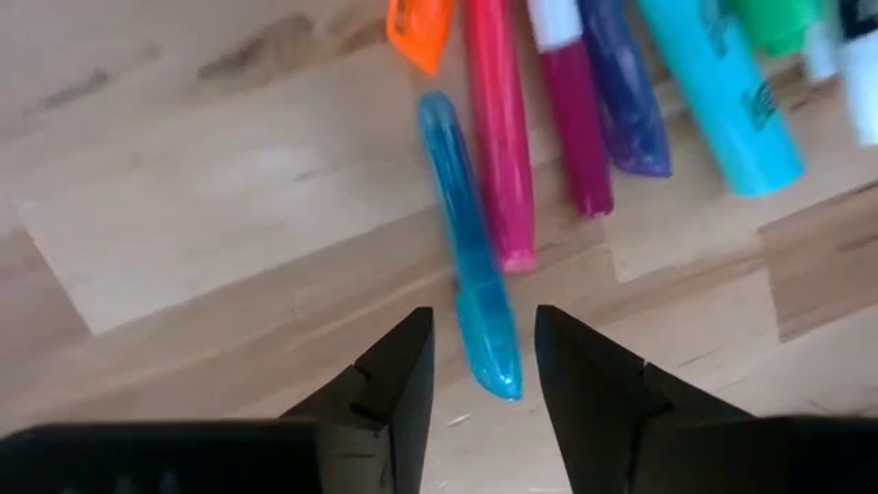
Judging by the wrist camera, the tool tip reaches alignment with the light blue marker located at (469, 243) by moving up.
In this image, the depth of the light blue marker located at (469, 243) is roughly 12 centimeters.
